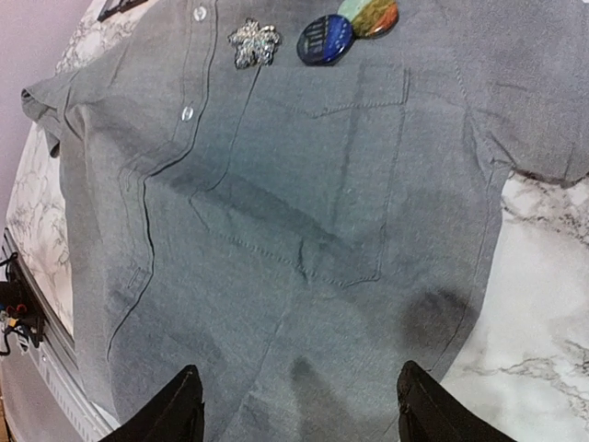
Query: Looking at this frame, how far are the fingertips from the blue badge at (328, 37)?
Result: 20.1 cm.
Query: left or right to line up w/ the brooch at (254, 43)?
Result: Hmm, left.
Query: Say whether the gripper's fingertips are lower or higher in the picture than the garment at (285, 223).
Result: In the picture, the gripper's fingertips appear lower than the garment at (285, 223).
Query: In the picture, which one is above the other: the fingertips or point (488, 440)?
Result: The fingertips appear above point (488, 440) in the picture.
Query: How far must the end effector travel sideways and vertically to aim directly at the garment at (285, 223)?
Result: 0.7 cm to the left and 0.7 cm up, then it's aligned.
